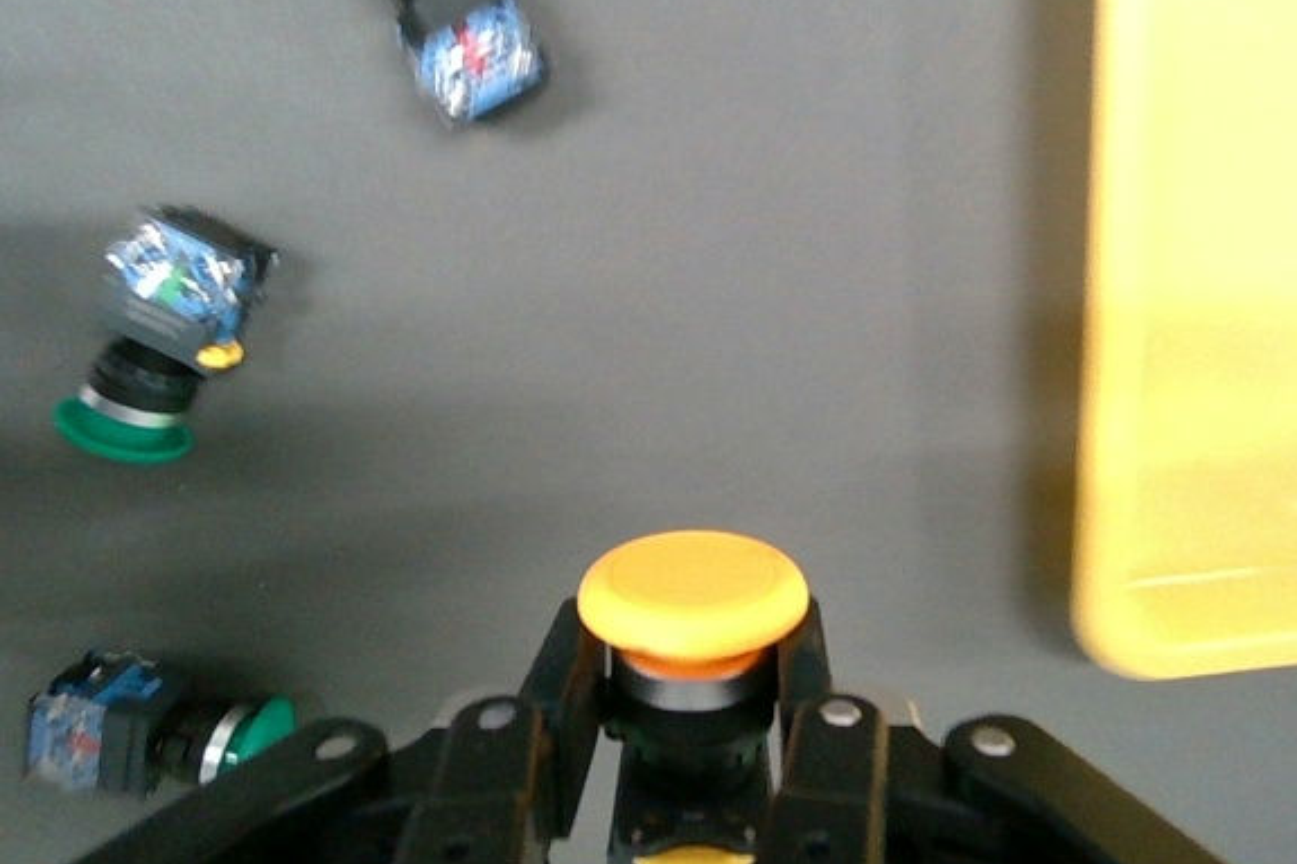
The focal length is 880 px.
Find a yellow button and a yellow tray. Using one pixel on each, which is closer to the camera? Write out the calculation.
Yellow button: at (684, 598), depth ≈ 14.3 cm
Yellow tray: at (1259, 456), depth ≈ 33.8 cm
Depths: 14.3 < 33.8
Closer: yellow button
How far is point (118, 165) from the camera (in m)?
0.285
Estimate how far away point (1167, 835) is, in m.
0.093
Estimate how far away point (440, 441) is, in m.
0.316
